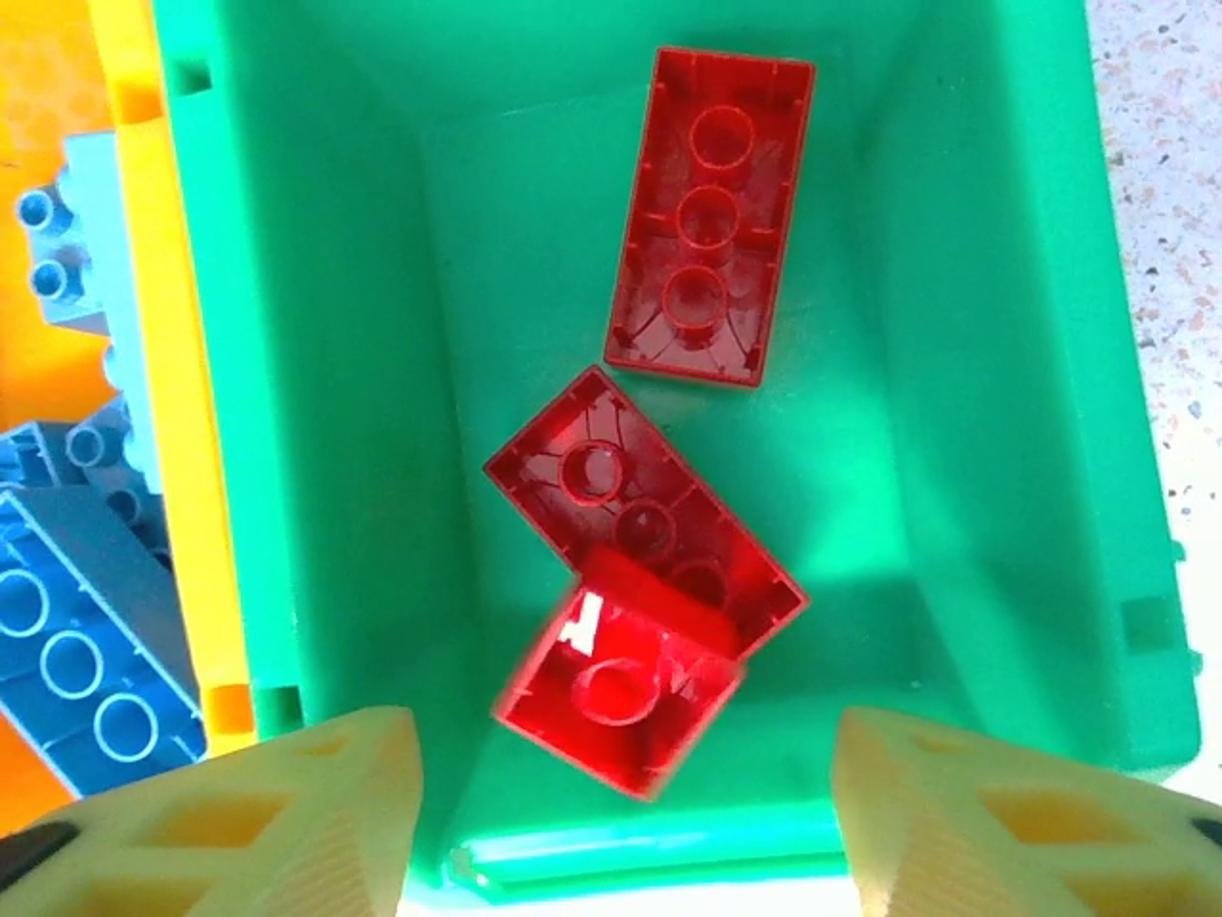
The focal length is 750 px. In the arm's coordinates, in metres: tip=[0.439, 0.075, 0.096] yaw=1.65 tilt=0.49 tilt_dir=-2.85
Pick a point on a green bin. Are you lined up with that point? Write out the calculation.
Green bin: at (993, 383)
Where the gripper would land: (652, 656)
Gap right in the picture ≈ 0.053 m
Gap up in the picture ≈ 0.047 m
Picture right, in the arm's axes = (cos(yaw), sin(yaw)) = (cos(1.65), sin(1.65)) = (-0.079, 0.997)
Picture up, in the arm's axes = (-sin(yaw), cos(yaw)) = (-0.997, -0.079)
Move = gap right · picture right + gap up · picture up = 0.053 · (-0.079, 0.997) + 0.047 · (-0.997, -0.079) = (-0.051, 0.049) m
New position = tip + move = (0.439, 0.075) + (-0.051, 0.049) = (0.388, 0.124) m
Length of the move = √((-0.051)² + 0.049²) = 0.071 m
Lined up (within 0.02 m)? 0.071 ≥ 0.02, so no
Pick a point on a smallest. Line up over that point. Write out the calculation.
Smallest: at (615, 688)
Where the gripper would land: (652, 656)
Gap right in the picture ≈ -0.006 m
Gap up in the picture ≈ -0.006 m
Picture right, in the arm's axes = (cos(yaw), sin(yaw)) = (cos(1.65), sin(1.65)) = (-0.079, 0.997)
Picture up, in the arm's axes = (-sin(yaw), cos(yaw)) = (-0.997, -0.079)
Move = gap right · picture right + gap up · picture up = -0.006 · (-0.079, 0.997) + (-0.006) · (-0.997, -0.079) = (0.006, -0.006) m
New position = tip + move = (0.439, 0.075) + (0.006, -0.006) = (0.445, 0.069) m
Length of the move = √(0.006² + (-0.006)²) = 0.008 m
Already lined up (within 0.02 m)? 0.008 < 0.02, so yes
